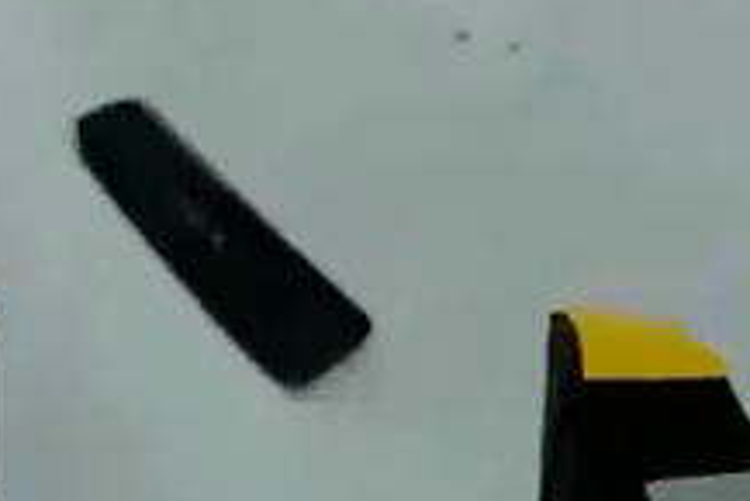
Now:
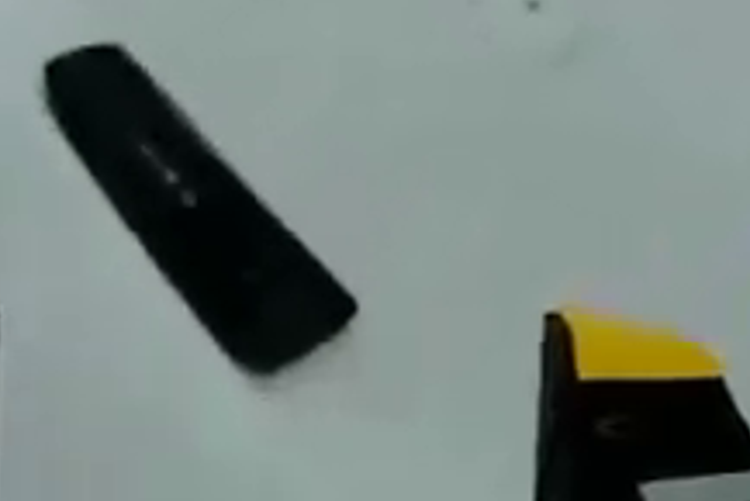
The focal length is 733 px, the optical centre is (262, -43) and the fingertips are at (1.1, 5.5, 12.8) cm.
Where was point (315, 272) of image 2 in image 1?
[330, 294]
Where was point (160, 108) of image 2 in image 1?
[183, 156]
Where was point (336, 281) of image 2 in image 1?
[351, 302]
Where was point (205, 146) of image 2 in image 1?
[223, 185]
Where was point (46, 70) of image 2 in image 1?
[78, 125]
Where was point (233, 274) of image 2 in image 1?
[254, 299]
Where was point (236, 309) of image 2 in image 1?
[258, 331]
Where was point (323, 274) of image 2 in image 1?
[338, 296]
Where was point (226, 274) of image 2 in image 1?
[247, 299]
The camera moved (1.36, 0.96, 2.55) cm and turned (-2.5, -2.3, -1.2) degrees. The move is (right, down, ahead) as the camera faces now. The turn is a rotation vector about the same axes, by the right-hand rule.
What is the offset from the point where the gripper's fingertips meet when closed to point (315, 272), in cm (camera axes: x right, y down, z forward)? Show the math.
Same point in image 1: (330, 294)
Lens distortion: noticeable, but triangulation still works here
Corrected for the turn = (330, 294) rotated by (2.5, 2.3, 1.2) degrees = (352, 259)
Shift in x = 352 - 315 = 37 px
Pixels from centre = 352 - 262 = 90 px
Depth = (focal length * move right - pixels from centre * move ahead) / shift = (733 * 1.36 - 90 * 2.55) / 37 = (996.88 - 229.5) / 37 = 767.38 / 37 = 20.7 cm
Right of the camera: about 1.6 cm
Down from the camera: about 9.6 cm
Offset = (right, down, depth) - fingertips = (1.6, 9.6, 20.7) - (1.1, 5.5, 12.8) = (0.5, 4.1, 7.9) cm
If I closed now, would that point be between the fingertips? no
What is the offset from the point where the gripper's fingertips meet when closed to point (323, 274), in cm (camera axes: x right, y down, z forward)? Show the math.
Same point in image 1: (338, 296)
Lens distortion: too large to triangulate
Depth: about 20.9 cm
Right of the camera: about 1.9 cm
Down from the camera: about 9.7 cm
Offset = (right, down, depth) - fingertips = (1.9, 9.7, 20.9) - (1.1, 5.5, 12.8) = (0.8, 4.2, 8.1) cm
If I closed now, would that point be between the fingertips? no
